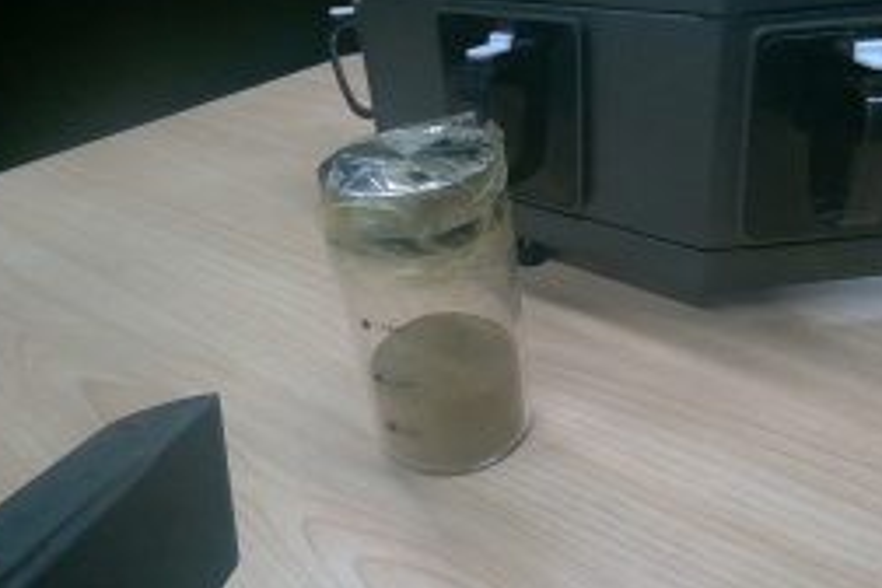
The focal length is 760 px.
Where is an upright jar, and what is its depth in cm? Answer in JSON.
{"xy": [432, 295], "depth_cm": 22.5}
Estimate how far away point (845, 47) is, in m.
0.259
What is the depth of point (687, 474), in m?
0.252
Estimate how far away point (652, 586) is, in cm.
21.5
